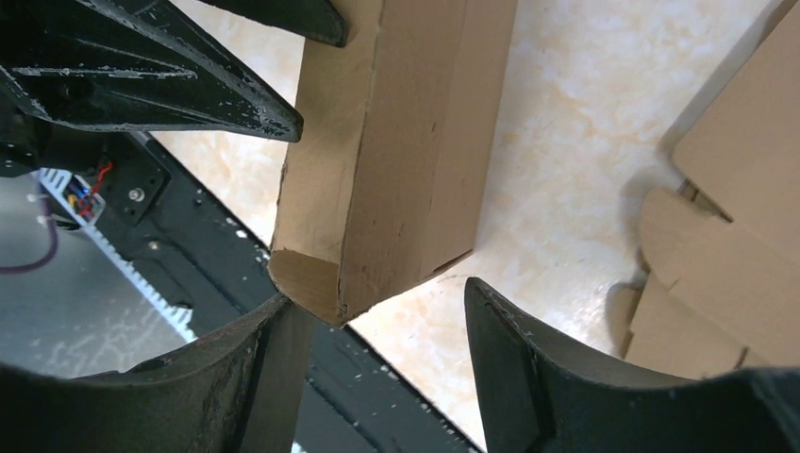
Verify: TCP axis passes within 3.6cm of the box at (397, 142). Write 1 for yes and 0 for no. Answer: 0
